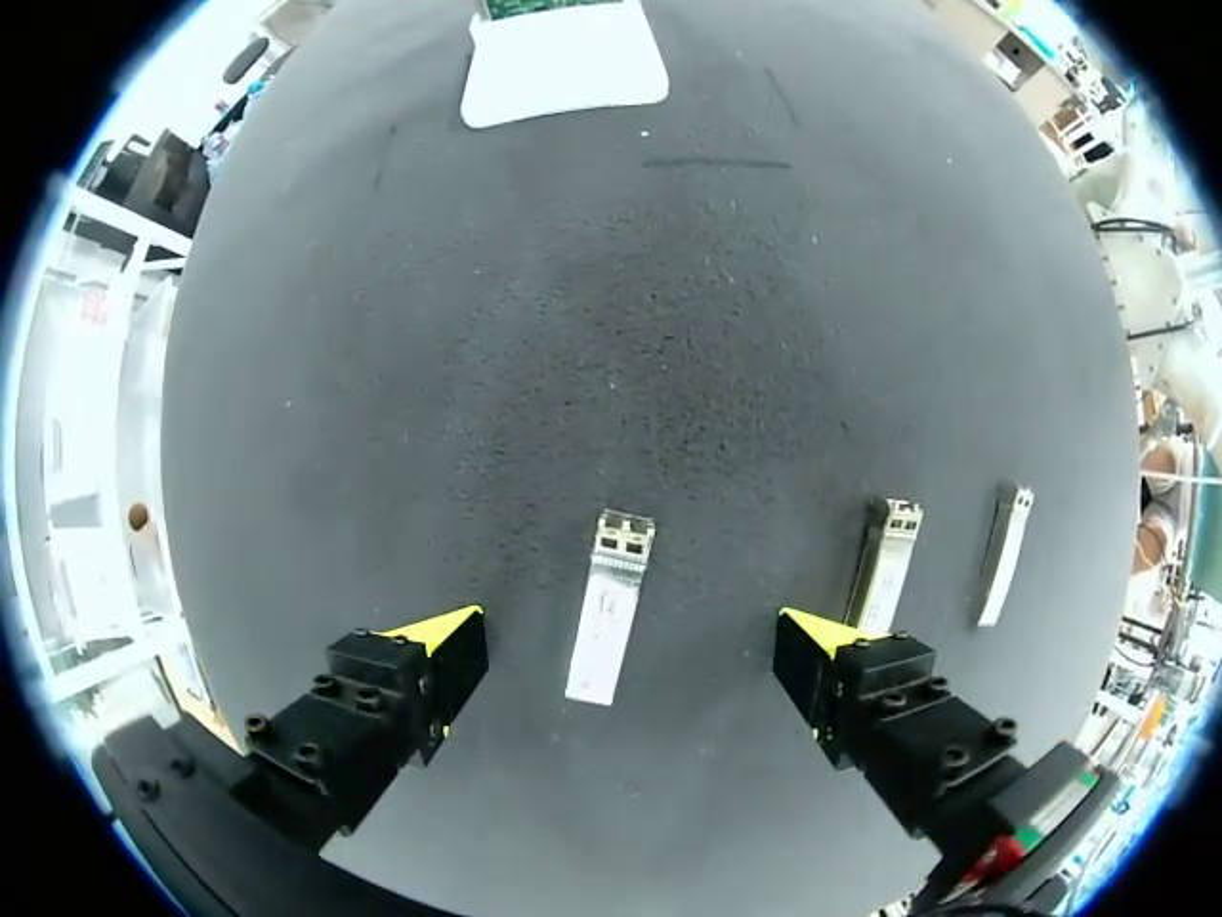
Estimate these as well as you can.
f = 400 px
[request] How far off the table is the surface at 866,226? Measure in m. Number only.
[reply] 0.000
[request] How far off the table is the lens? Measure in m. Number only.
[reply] 0.106
